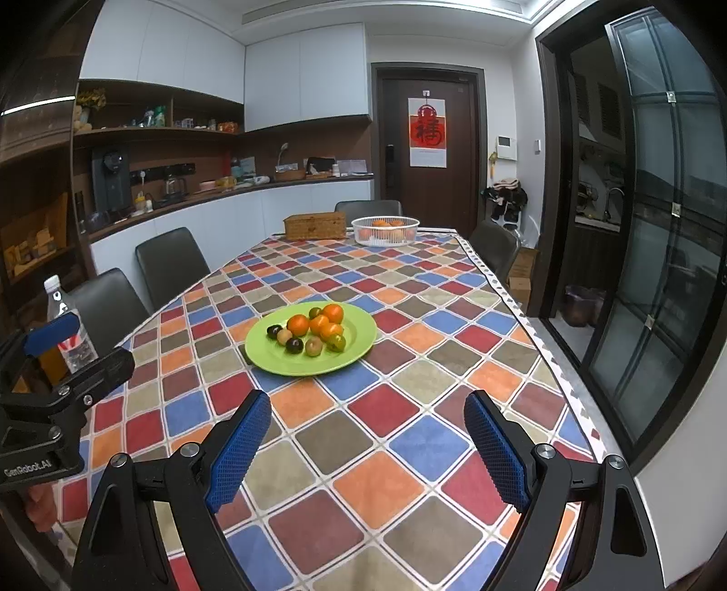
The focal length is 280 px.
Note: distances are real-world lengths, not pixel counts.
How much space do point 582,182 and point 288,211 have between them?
2716 mm

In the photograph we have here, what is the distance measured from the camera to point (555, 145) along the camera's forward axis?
133.3 cm

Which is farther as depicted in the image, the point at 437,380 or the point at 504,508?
the point at 437,380

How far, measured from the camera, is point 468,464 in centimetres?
25.4

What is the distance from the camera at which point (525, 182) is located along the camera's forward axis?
183.7 cm

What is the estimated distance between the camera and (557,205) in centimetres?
152.6

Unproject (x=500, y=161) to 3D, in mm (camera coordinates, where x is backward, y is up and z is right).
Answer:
(-1987, 1323, 1160)

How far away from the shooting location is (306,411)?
33.3 cm

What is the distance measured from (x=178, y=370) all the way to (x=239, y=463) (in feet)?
1.394

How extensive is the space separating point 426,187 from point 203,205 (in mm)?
1892

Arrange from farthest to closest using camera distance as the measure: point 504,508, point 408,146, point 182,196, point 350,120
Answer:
point 408,146, point 350,120, point 182,196, point 504,508

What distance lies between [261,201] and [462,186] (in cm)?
179.3

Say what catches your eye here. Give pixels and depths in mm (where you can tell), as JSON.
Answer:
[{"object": "green plate", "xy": [358, 346], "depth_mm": 430}, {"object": "white basket", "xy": [385, 231], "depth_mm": 947}, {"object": "water bottle", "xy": [77, 348]}]

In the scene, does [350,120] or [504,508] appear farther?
[350,120]

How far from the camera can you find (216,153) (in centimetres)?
189.7

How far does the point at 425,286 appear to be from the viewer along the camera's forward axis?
2.176 feet

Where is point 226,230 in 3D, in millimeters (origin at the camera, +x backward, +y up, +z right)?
(-1621, 547, -930)

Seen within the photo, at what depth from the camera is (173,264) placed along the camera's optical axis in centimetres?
107.1
